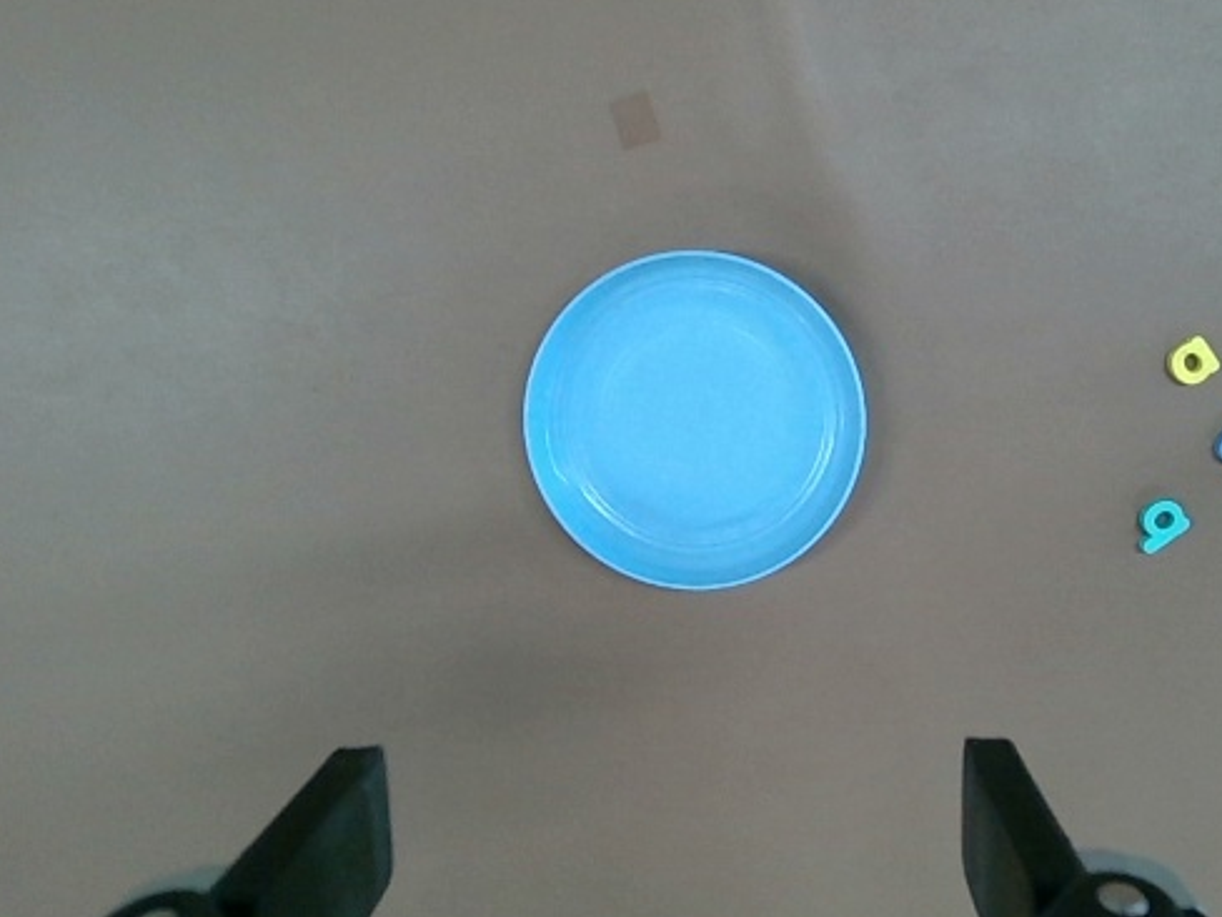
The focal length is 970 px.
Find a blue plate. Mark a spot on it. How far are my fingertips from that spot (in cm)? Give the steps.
Where the fingertips would meet: pixel (680, 761), depth ~ 16.4 cm
Blue plate: pixel (692, 419), depth ~ 57.8 cm
Ahead = object depth - fingertip depth = 57.8 - 16.4 = 41.4 cm
Right of the fingertips ~ -1.9 cm
Down from the fingertips ~ -4.7 cm
Total distance = sqrt(ahead**2 + right**2 + down**2) = sqrt(41.4**2 + (-1.9)**2 + (-4.7)**2) = 41.7 cm
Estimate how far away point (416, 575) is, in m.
0.598
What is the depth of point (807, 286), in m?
0.572
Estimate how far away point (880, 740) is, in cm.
60.2
